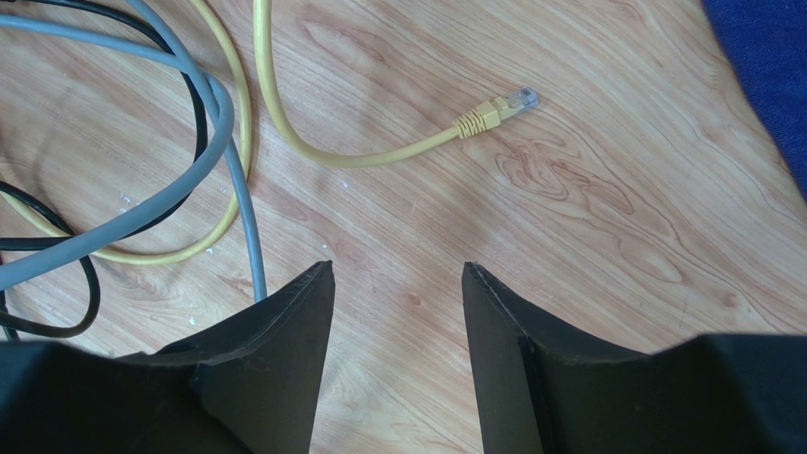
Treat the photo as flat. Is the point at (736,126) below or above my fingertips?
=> above
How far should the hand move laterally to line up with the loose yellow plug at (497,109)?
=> 2.0 in right
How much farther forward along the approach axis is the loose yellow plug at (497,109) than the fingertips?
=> 3.7 in
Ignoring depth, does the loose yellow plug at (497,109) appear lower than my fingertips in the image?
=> no
